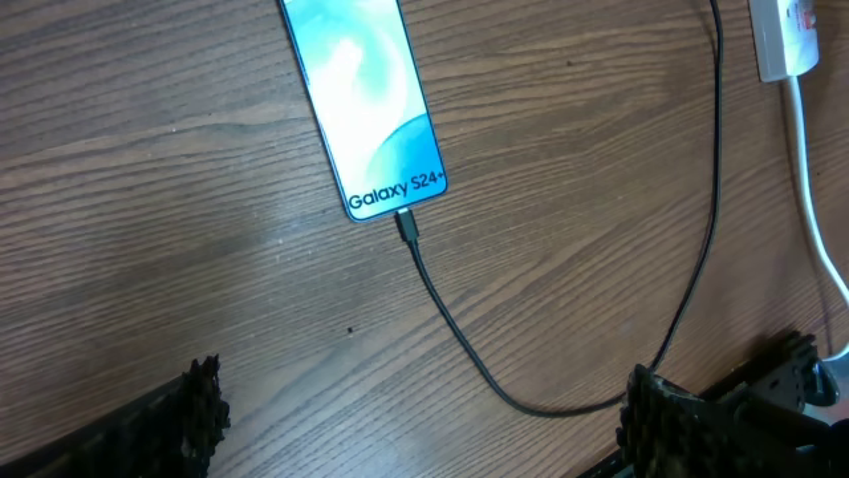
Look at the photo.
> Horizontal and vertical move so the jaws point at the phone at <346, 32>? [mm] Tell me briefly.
I'd say 50 mm to the left and 71 mm up.
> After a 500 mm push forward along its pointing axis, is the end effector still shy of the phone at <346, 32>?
No
